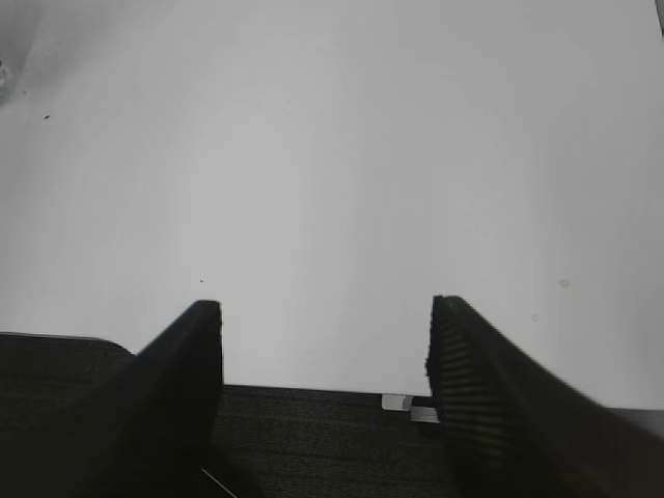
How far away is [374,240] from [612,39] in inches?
12.09

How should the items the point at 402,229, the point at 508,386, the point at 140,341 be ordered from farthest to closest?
the point at 402,229
the point at 140,341
the point at 508,386

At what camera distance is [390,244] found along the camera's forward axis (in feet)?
1.299

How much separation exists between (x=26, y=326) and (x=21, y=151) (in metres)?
0.135

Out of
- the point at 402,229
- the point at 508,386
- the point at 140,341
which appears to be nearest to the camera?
the point at 508,386

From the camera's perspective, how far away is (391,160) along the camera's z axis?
42.1cm

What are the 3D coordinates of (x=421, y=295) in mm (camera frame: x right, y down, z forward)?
(66, 50, 384)

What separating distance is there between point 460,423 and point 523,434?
0.031 meters

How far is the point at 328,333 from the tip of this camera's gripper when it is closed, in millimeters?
253

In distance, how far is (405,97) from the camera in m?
0.442

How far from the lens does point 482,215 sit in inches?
16.14

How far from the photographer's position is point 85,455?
0.063 m

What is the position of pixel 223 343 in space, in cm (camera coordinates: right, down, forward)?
(-7.8, 8.1, 36.1)

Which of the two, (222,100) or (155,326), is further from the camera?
(222,100)

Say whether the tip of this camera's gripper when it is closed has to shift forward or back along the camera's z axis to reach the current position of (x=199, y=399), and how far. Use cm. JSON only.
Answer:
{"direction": "back", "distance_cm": 2.2}

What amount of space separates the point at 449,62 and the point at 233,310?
0.287 meters

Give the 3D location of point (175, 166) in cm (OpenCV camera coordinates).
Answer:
(-12.5, -4.9, 40.2)

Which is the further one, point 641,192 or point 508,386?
point 641,192

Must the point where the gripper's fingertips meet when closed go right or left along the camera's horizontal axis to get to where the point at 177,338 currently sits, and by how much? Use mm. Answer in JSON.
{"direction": "left", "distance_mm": 28}

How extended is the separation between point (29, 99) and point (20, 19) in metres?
0.079

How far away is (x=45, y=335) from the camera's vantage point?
1.179 ft

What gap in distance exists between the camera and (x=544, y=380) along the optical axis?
0.083 metres

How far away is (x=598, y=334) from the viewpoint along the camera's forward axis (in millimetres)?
384

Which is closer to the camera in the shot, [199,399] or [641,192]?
[199,399]

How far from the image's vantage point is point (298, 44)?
0.452 m

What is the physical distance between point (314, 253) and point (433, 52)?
218 millimetres

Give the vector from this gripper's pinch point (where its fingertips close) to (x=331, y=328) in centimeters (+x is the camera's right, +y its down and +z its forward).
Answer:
(-0.1, 4.7, 25.0)
